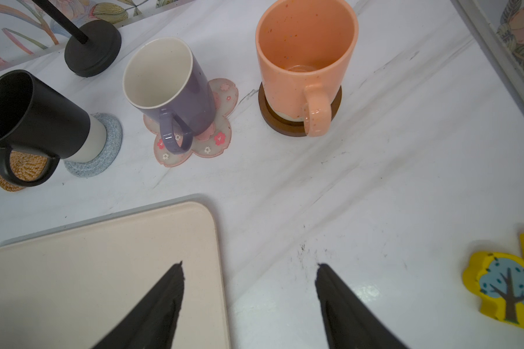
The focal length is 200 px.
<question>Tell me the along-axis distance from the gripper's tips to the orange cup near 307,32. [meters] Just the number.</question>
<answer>0.194</answer>
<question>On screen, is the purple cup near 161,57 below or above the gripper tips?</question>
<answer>above</answer>
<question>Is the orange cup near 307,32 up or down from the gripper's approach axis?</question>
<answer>up</answer>
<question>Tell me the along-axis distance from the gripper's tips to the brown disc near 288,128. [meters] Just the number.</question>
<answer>0.184</answer>
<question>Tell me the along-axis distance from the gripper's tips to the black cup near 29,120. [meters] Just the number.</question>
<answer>0.152</answer>
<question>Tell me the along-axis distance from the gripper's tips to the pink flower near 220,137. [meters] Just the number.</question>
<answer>0.204</answer>
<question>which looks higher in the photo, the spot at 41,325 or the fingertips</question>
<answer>the fingertips</answer>
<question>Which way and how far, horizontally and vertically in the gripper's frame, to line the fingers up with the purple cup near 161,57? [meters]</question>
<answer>left: 0.103, then up: 0.090</answer>
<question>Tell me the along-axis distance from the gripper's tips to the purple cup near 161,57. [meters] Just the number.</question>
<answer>0.210</answer>
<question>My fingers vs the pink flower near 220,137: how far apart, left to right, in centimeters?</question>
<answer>left: 3.7</answer>
